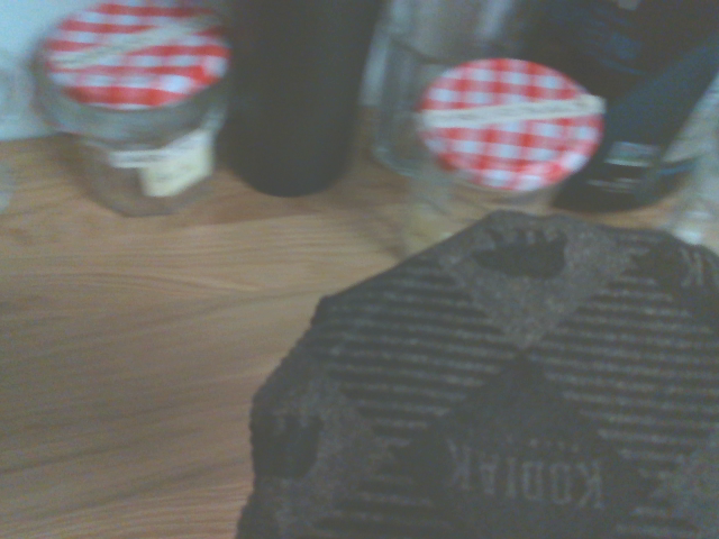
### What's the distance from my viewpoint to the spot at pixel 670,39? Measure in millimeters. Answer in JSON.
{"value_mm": 375}

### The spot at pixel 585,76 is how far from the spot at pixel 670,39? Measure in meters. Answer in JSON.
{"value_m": 0.050}

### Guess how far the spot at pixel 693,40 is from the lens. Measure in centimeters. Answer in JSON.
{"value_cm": 37.2}

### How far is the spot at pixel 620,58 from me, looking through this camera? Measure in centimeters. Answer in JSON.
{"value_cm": 39.1}

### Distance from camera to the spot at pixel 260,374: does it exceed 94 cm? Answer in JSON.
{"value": false}

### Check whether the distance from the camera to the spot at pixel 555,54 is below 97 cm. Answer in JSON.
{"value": true}

